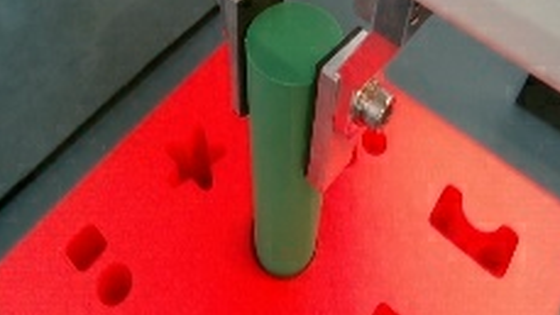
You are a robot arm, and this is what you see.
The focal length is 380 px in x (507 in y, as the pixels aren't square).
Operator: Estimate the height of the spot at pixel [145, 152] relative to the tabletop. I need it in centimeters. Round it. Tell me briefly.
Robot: The spot at pixel [145, 152] is 5 centimeters above the tabletop.
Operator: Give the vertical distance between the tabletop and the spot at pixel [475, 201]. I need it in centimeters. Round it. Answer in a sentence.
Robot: Relative to the tabletop, the height of the spot at pixel [475, 201] is 5 centimeters.
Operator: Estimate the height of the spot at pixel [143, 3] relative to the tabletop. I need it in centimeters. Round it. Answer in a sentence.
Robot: Relative to the tabletop, the height of the spot at pixel [143, 3] is 3 centimeters.
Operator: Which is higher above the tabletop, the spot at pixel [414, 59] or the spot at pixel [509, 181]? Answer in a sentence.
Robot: Of the spot at pixel [414, 59] and the spot at pixel [509, 181], the spot at pixel [509, 181] is higher.
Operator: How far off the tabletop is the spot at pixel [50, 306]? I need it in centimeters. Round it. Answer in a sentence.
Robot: Relative to the tabletop, the height of the spot at pixel [50, 306] is 5 centimeters.
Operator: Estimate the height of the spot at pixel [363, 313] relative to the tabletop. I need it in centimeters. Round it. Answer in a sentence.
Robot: Measured up from the tabletop, the spot at pixel [363, 313] is at 5 centimeters.
